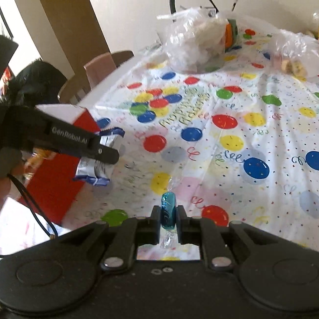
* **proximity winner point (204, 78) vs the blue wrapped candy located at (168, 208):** blue wrapped candy located at (168, 208)
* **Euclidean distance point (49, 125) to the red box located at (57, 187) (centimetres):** 21.6
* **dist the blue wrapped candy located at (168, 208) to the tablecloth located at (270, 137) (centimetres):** 27.1
